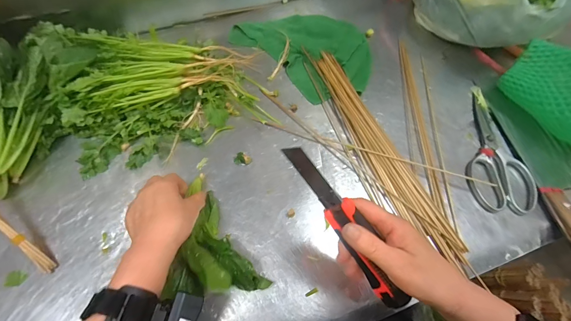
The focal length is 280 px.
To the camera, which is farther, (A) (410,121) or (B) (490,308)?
(A) (410,121)

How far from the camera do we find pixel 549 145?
47.9cm

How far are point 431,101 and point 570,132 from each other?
20.7cm

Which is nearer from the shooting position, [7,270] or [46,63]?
[7,270]

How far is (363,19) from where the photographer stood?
59.4cm

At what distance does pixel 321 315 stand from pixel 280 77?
38.5 centimetres

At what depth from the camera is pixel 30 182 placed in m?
0.418

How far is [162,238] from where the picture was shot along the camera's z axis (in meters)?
0.292

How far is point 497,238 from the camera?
0.400 metres

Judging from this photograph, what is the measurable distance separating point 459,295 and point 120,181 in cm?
44.5

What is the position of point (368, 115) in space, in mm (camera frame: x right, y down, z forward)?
(138, -75, 469)

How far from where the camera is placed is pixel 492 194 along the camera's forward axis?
42.7 centimetres

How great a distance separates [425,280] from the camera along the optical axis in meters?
0.240

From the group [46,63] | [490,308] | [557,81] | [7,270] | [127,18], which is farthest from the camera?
[127,18]

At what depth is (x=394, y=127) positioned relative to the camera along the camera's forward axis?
0.481 meters

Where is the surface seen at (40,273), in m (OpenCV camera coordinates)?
(-0.315, 0.145, 0.362)

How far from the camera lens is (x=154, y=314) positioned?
26.7 cm

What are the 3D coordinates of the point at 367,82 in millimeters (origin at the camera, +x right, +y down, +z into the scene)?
(151, -144, 519)

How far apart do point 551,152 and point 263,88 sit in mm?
512

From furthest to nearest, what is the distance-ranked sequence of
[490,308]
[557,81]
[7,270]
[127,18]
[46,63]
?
[127,18]
[557,81]
[46,63]
[7,270]
[490,308]

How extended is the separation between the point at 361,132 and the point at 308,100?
11.0 cm

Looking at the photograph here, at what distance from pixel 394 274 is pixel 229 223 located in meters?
0.235

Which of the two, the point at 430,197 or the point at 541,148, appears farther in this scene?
the point at 541,148
